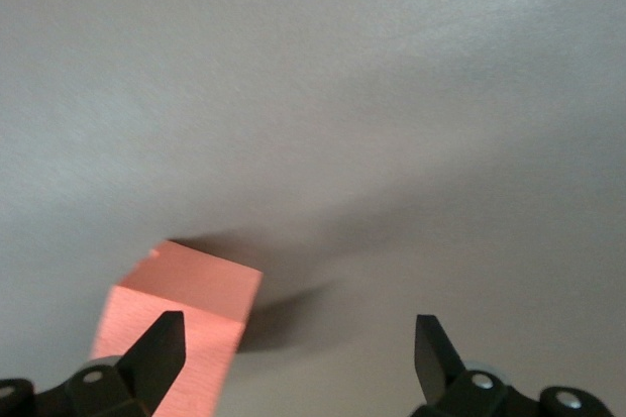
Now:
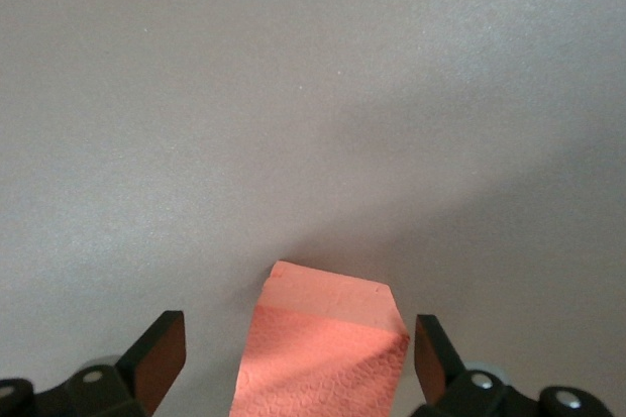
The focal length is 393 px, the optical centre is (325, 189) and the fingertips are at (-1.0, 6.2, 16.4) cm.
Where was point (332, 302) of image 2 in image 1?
[195, 285]
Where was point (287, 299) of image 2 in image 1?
[151, 279]
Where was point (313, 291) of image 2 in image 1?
[182, 273]
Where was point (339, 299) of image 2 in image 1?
[203, 283]
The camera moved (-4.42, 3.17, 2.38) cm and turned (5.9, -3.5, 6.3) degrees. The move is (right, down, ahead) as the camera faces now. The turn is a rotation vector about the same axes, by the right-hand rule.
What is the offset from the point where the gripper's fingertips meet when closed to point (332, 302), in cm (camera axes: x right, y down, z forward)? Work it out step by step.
In image 1: (195, 285)
Lens distortion: small
With the camera's turn undone = (195, 285) rotated by (-5.9, 3.5, -6.3) degrees = (231, 340)
Parallax in x = 231 - 332 = -101 px
Pixels from centre = 231 - 325 = -94 px
Depth = (focal length * move right - pixels from centre * move ahead) / parallax = (393 * (-4.42) - (-94) * 2.38) / (-101) = (-1737.06 - (-223.72)) / (-101) = -1513.34 / (-101) = 15.0 cm
Right of the camera = (x - centre x) * depth / focal length = (332 - 325) * 15.0 / 393 = 0.3 cm
Down from the camera = (y - centre y) * depth / focal length = (302 - 189) * 15.0 / 393 = 4.3 cm
Offset = (right, down, depth) - fingertips = (0.3, 4.3, 15.0) - (-1.0, 6.2, 16.4) = (1.3, -1.9, -1.4) cm
Is that point where the fingertips would close? no
